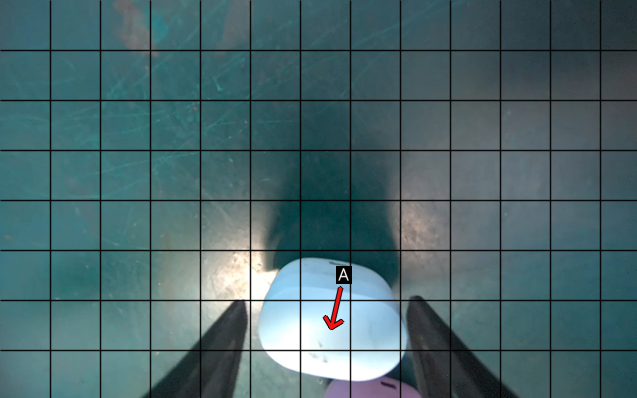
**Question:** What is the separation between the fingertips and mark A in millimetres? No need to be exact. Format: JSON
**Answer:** {"value_mm": 12}

